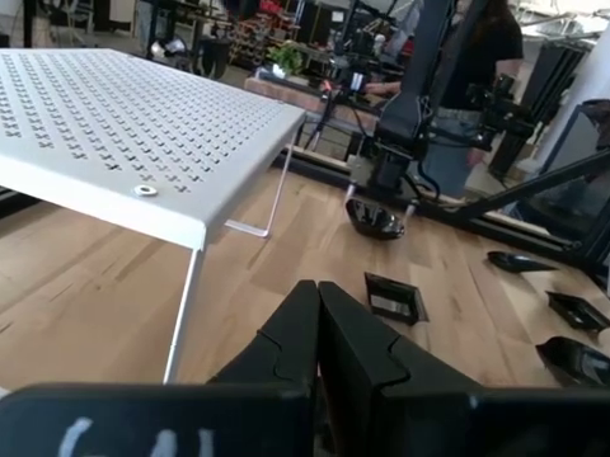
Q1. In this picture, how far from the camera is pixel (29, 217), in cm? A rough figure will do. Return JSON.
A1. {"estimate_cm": 39}

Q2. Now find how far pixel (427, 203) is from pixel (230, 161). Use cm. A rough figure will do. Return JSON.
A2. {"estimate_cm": 56}

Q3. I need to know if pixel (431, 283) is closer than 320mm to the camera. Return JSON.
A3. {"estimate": false}

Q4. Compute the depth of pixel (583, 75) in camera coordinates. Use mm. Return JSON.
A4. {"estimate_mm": 2860}

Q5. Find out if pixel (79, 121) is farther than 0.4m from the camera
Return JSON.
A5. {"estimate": false}

